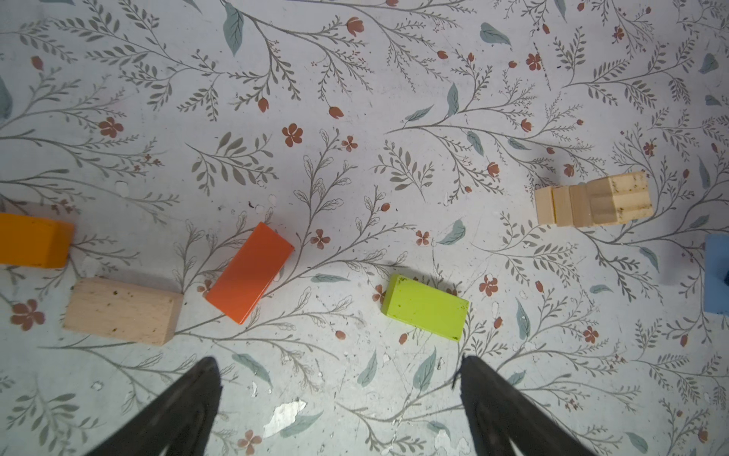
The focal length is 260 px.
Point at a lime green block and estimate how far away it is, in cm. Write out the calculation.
Position in the image: (426, 307)
Edges: (386, 293), (464, 321)
Span in pixels = sqrt((464 - 386)^2 + (321 - 293)^2) = 83 px
True span: about 6.3 cm
Distance = focal length * true span / span in pixels = 260 * 6.3 / 83 = 19.7 cm
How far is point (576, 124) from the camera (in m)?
0.242
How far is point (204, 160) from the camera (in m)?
0.191
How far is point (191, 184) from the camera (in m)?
0.188
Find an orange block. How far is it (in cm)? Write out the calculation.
Position in the image: (256, 263)
Edges: (232, 259), (268, 285)
Span in pixels = sqrt((268 - 232)^2 + (285 - 259)^2) = 44 px
True span: about 2.9 cm
Distance = focal length * true span / span in pixels = 260 * 2.9 / 44 = 17.1 cm
